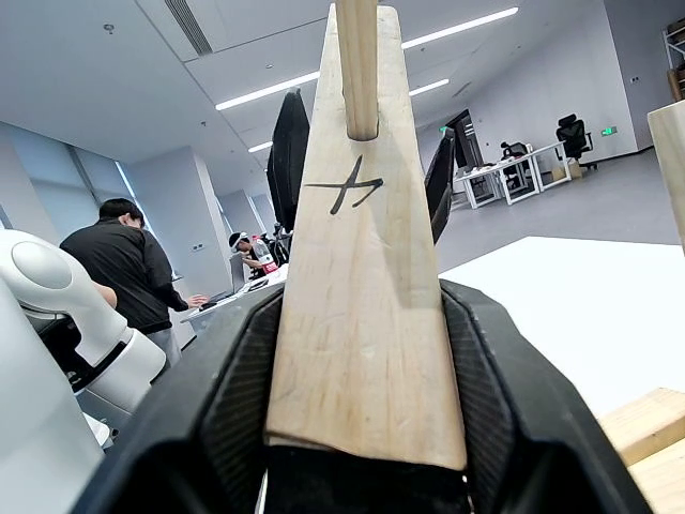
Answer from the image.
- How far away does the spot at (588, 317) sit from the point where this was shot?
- 0.450 m
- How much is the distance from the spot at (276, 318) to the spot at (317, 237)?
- 0.028 m
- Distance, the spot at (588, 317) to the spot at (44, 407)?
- 0.577 m
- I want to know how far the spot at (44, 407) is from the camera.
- 0.209 m
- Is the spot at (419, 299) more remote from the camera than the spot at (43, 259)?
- no
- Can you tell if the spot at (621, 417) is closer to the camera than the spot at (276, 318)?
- no
